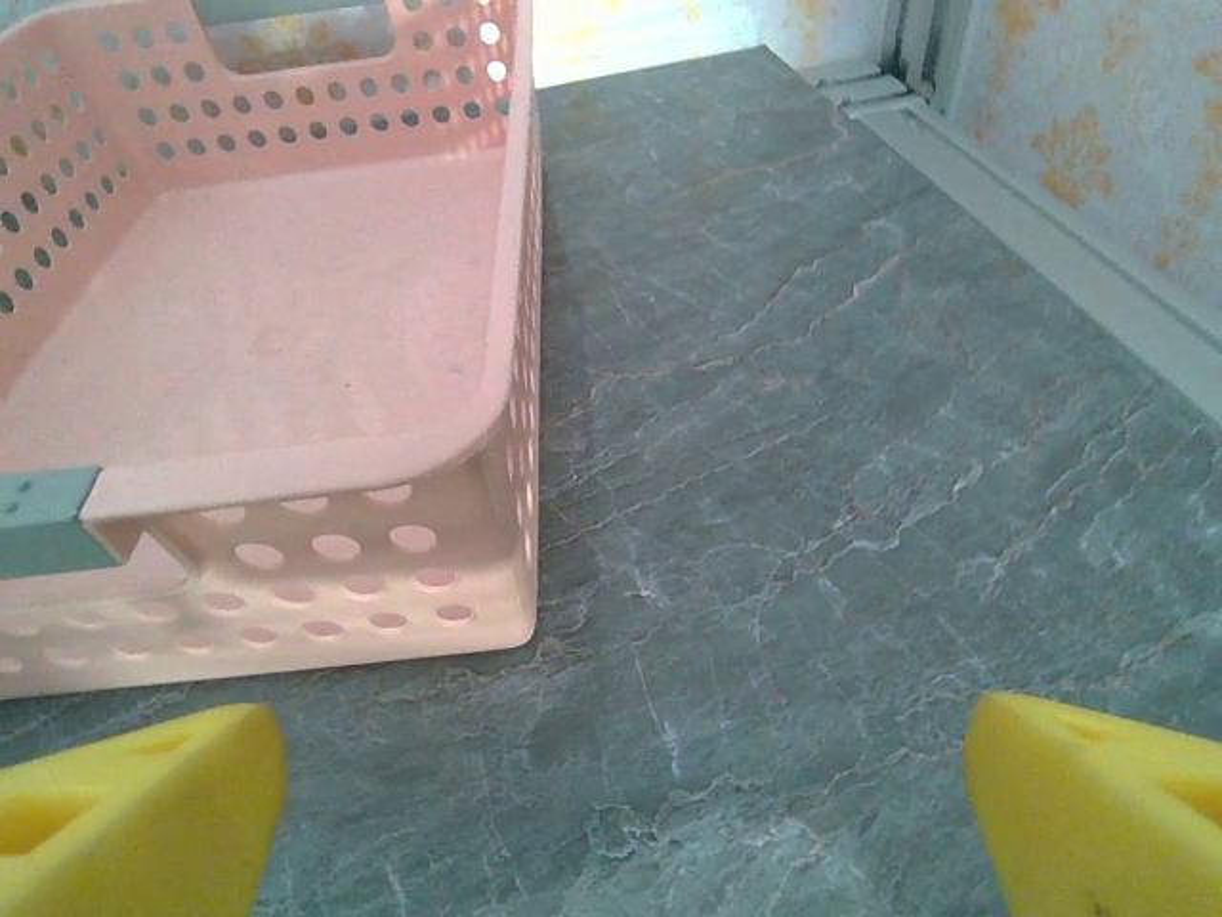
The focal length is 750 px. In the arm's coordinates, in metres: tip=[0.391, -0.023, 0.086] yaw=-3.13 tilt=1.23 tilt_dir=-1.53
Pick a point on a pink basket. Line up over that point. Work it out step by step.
Pink basket: at (270, 276)
Spot straight below the gripper: (656, 888)
Offset right in the image ≈ -0.146 m
Offset up in the image ≈ 0.220 m
Image right, in the arm's axes = (cos(yaw), sin(yaw)) = (cos(-3.13), sin(-3.13)) = (-1.000, -0.012)
Image up, in the arm's axes = (-sin(yaw), cos(yaw)) = (0.012, -1.000)
Move = offset right × image right + offset up × image up = -0.146 × (-1.000, -0.012) + 0.220 × (0.012, -1.000) = (0.149, -0.218) m
New position = tip + move = (0.391, -0.023) + (0.149, -0.218) = (0.540, -0.241) m
Length of the move = √(0.149² + (-0.218)²) = 0.264 m
Already lined up (within 0.02 m)? 0.264 ≥ 0.02, so no
